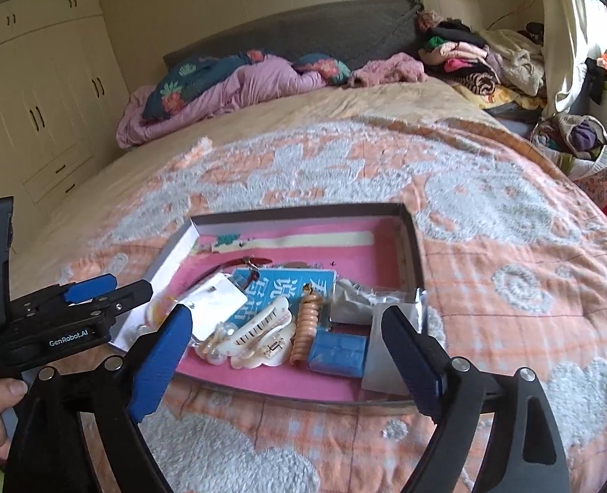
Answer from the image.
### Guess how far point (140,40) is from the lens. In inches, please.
65.0 inches.

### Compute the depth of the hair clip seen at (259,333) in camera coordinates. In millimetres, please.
212 millimetres.

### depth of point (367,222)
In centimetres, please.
31.6 centimetres.

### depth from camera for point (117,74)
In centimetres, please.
184.8 centimetres.

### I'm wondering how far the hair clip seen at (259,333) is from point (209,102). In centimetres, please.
145.6 centimetres.

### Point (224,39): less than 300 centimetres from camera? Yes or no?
Yes.

